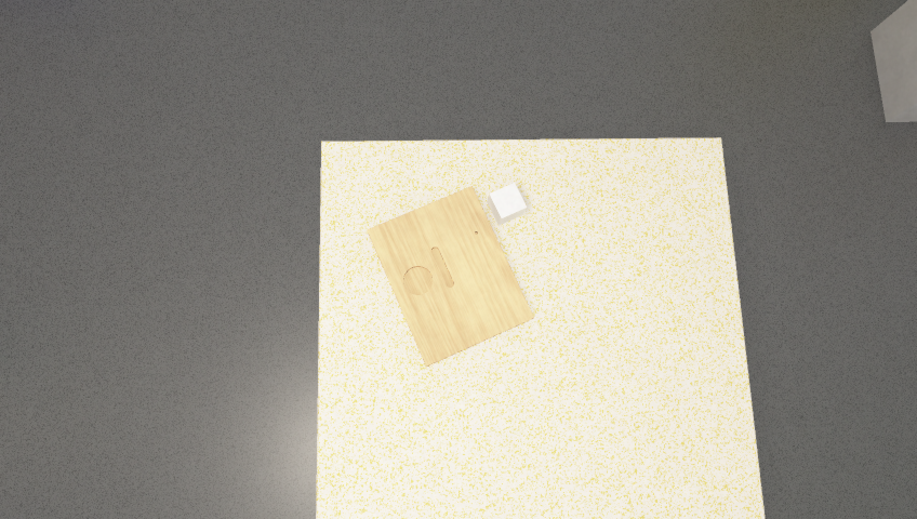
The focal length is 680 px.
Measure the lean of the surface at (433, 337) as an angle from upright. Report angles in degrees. 90
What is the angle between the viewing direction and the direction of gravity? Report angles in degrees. 12
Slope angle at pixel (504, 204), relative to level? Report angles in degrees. 0
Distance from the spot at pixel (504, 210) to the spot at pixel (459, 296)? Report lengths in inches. 5
